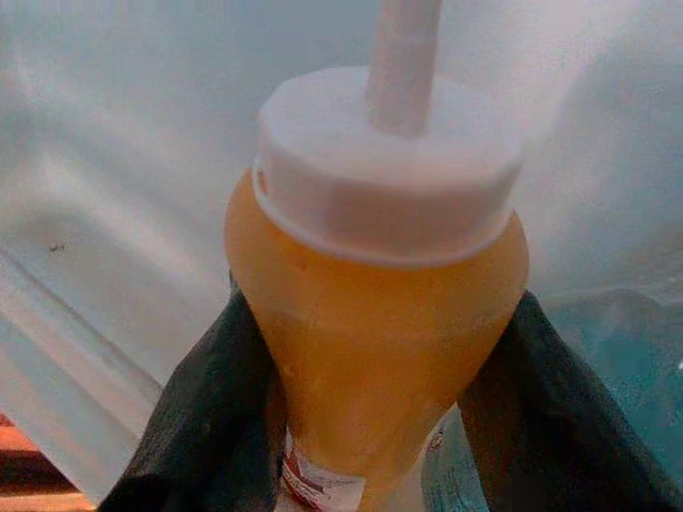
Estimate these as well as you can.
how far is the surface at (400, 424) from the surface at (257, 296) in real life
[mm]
32
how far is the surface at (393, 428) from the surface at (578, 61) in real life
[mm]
94
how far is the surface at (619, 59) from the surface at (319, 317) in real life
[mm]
96
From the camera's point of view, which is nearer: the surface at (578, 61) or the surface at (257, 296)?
surface at (257, 296)
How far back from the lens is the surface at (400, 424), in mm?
69
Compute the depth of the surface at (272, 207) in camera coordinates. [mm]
61
